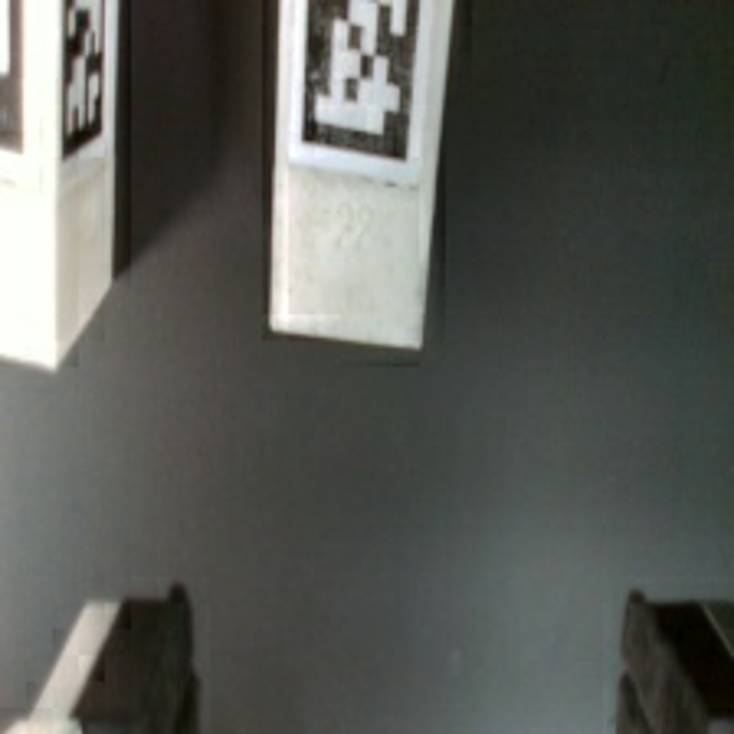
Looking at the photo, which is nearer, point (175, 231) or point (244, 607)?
point (175, 231)

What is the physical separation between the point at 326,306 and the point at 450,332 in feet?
0.16

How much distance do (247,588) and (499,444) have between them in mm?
76

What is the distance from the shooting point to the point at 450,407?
0.14 metres

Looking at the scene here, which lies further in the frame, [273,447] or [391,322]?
[273,447]

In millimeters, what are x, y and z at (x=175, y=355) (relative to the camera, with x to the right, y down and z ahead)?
(-50, -1, 133)

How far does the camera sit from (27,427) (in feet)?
0.43

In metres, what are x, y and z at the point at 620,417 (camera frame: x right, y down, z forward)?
(0.073, 0.009, 0.152)

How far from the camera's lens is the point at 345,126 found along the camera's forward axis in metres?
0.10

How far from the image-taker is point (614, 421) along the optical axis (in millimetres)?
152

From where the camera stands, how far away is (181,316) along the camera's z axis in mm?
131

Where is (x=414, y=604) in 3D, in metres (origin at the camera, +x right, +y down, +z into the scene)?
(0.013, 0.042, 0.157)

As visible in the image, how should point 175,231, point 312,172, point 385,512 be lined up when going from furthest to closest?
point 385,512 > point 175,231 > point 312,172

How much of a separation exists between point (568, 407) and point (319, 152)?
90mm

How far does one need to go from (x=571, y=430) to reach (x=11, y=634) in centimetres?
16.2

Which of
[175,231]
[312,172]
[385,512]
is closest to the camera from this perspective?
[312,172]

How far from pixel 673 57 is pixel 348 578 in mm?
117

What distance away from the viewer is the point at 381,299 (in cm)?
10.5

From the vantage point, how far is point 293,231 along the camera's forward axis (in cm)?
10.0

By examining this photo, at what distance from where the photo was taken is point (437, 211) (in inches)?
5.24

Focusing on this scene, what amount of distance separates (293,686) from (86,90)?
107 mm

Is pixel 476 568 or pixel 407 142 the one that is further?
pixel 476 568

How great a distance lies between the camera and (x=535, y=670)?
16.8 centimetres
